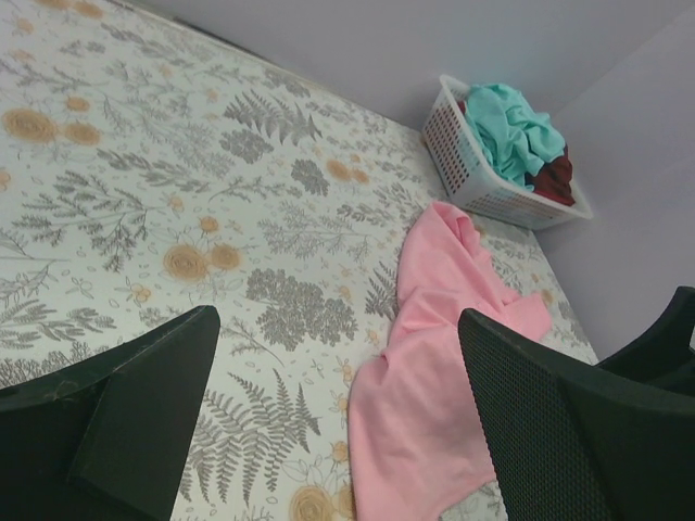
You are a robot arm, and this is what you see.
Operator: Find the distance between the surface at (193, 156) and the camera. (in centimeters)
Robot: 46.3 centimeters
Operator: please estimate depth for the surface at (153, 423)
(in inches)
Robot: 4.0 inches
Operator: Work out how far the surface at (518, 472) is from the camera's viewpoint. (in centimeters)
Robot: 9.8 centimeters
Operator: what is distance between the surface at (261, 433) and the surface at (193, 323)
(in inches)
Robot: 9.9 inches
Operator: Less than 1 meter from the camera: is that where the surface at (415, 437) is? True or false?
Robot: true
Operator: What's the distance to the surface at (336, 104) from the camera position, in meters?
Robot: 0.699 meters
